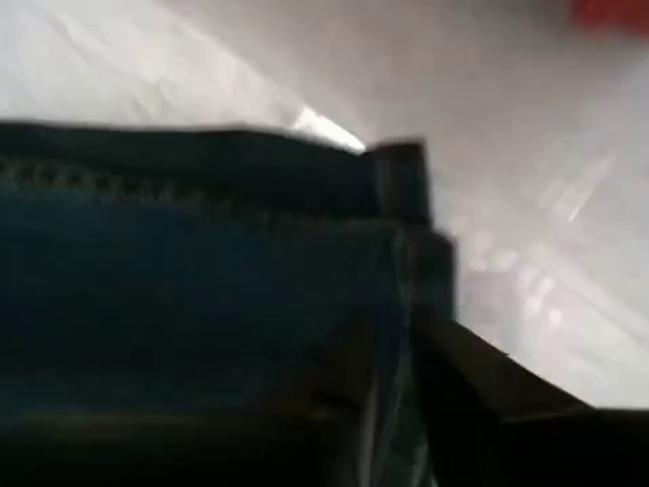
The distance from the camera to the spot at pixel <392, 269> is 6.6 inches.
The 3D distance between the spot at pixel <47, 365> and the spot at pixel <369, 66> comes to 7.0 inches.
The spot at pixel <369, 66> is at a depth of 6.9 inches.
